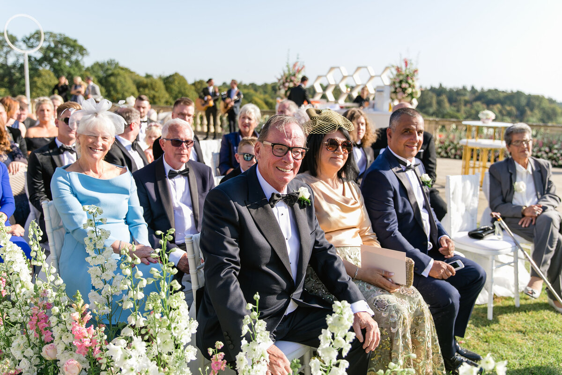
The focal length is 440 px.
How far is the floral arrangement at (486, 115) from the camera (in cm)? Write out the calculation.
Edge pixels: (478, 116), (495, 116)
Physical size ≈ 36.6 cm
Apparent size = 495 - 478 = 17 px
Depth = focal length * physical size / apparent size = 440 * 36.6 / 17 = 947.3 cm
